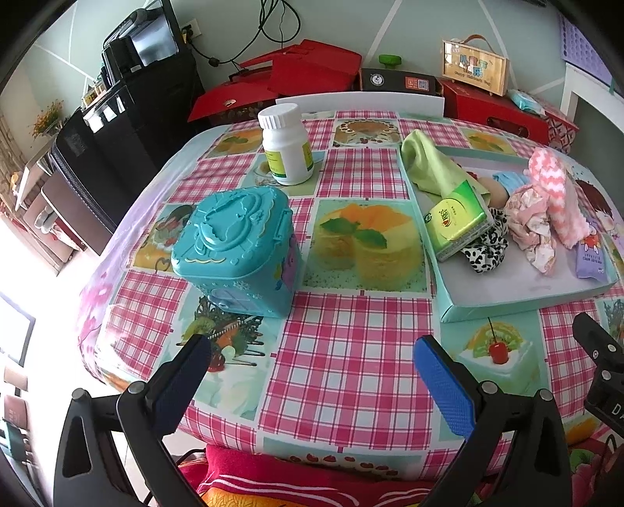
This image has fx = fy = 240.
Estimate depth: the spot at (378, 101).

42.9 centimetres

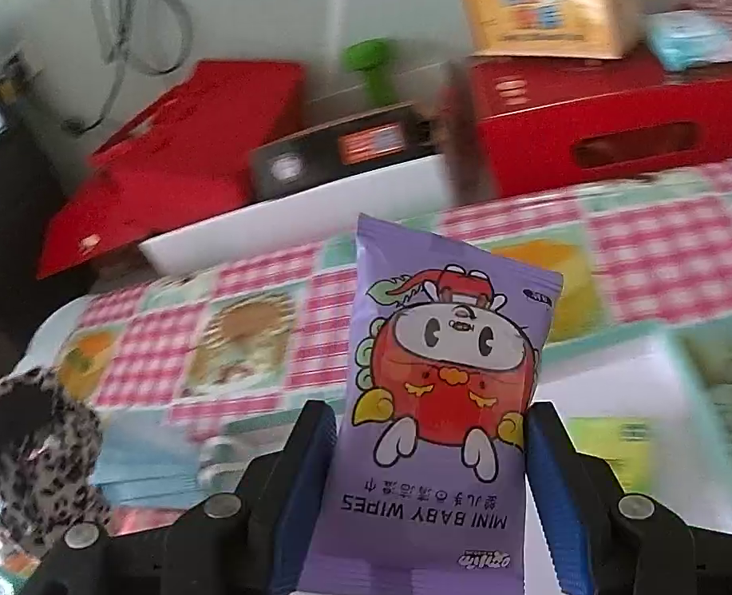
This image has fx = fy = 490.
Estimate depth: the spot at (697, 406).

20.7 centimetres

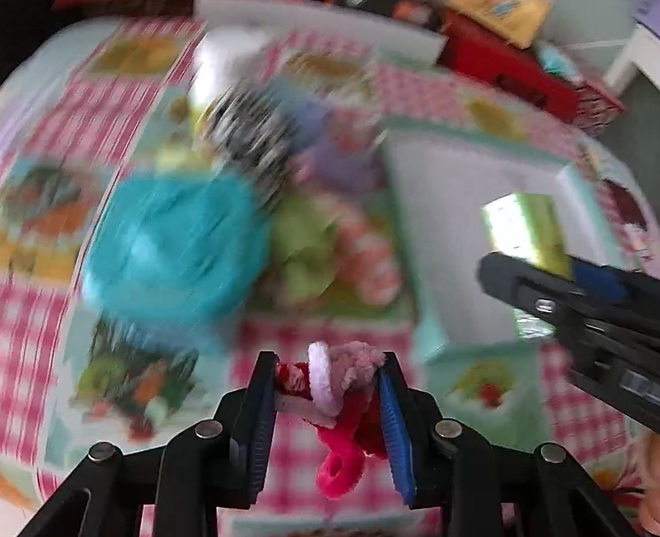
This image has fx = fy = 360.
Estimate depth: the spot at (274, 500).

17.0 centimetres

